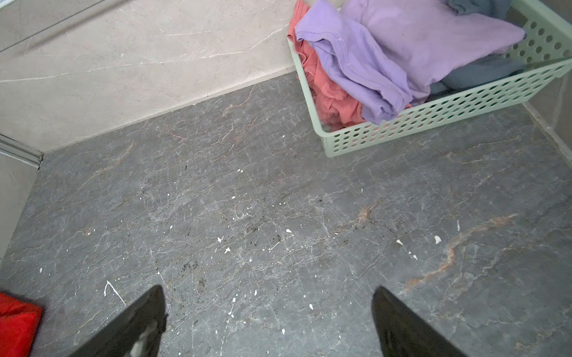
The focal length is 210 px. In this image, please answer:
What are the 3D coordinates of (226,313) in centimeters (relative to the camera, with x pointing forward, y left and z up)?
(31.9, 9.3, -19.6)

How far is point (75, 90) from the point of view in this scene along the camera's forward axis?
457 mm

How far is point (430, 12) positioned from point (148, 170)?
23.70 inches

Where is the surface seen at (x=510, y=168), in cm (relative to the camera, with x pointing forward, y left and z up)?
(32.2, -31.4, 1.4)

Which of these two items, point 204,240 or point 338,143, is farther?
point 204,240

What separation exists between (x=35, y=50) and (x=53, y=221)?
0.36m

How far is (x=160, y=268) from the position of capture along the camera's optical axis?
366mm

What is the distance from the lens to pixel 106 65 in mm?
425

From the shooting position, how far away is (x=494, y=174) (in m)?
0.32

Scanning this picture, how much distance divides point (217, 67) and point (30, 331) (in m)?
0.61

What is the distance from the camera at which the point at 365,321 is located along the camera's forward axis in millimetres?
285

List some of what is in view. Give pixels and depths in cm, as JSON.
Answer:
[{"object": "pale green perforated plastic basket", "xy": [436, 119], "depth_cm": 33.8}, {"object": "rumpled lavender purple t-shirt", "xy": [403, 38], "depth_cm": 33.6}, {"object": "dark grey t-shirt", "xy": [481, 3], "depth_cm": 33.0}, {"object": "dusty pink t-shirt", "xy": [329, 93], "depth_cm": 33.6}]

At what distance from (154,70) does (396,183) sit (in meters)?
0.54

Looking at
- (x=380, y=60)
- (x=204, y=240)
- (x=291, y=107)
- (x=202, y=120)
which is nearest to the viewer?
(x=380, y=60)

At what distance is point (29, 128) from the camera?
52.1 centimetres

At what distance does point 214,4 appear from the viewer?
373mm

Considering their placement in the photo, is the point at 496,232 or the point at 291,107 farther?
the point at 291,107

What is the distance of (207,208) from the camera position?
0.39 meters
